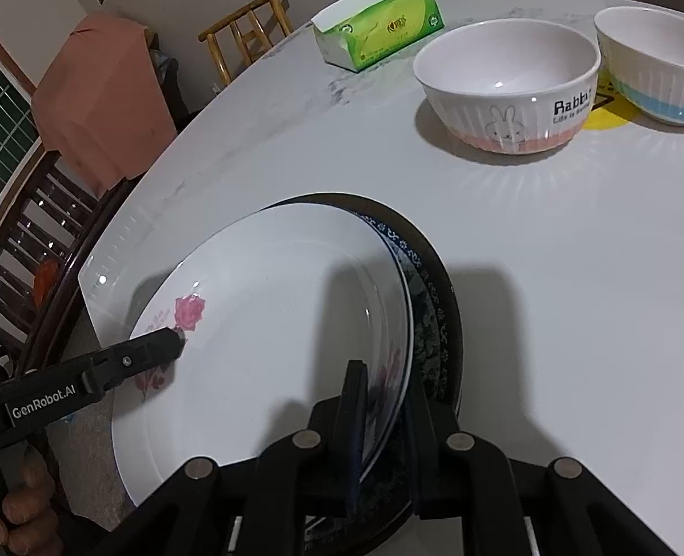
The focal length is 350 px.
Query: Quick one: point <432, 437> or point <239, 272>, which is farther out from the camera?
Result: Point <239, 272> is further.
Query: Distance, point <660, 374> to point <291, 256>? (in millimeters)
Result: It's about 192 mm.
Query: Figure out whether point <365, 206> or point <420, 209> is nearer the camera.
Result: Point <365, 206> is nearer the lens.
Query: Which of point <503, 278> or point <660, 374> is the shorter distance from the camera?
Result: Pretty sure it's point <660, 374>.
